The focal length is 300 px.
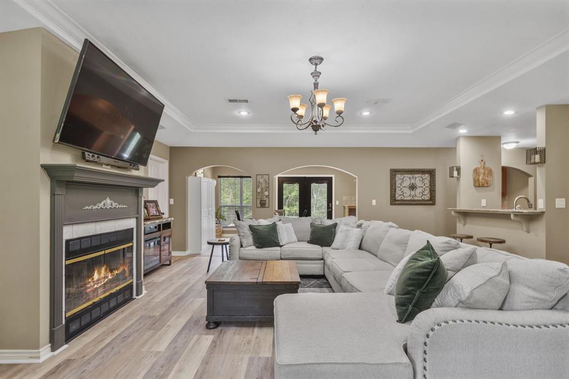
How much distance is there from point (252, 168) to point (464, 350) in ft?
18.5

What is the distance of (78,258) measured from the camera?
2.64m

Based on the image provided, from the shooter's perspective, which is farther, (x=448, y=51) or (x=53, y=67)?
(x=448, y=51)

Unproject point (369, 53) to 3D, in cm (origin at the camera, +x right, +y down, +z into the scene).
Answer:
(83, -132, 293)

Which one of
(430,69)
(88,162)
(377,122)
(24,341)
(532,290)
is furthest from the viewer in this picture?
(377,122)

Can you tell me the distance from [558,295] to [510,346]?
372 millimetres

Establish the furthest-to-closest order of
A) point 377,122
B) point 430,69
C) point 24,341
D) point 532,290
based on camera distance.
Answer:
point 377,122
point 430,69
point 24,341
point 532,290

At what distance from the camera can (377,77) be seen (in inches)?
139

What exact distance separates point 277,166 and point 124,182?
3906 millimetres

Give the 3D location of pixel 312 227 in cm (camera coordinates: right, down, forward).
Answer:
(45, 62, 496)

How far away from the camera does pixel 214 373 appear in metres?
2.07

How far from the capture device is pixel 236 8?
222cm

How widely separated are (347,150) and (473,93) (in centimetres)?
297

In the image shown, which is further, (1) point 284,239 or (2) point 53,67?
(1) point 284,239

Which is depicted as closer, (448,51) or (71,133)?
(71,133)

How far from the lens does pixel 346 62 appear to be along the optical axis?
3.14 m

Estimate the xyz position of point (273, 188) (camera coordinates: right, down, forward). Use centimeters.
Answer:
(-24, -2, 661)

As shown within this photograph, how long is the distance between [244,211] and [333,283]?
6.37m

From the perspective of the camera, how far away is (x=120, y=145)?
120 inches

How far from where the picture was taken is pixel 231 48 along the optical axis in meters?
2.84

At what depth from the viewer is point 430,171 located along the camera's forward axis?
21.8 feet

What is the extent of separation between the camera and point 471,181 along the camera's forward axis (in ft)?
19.2

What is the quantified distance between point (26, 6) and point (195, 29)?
112 centimetres
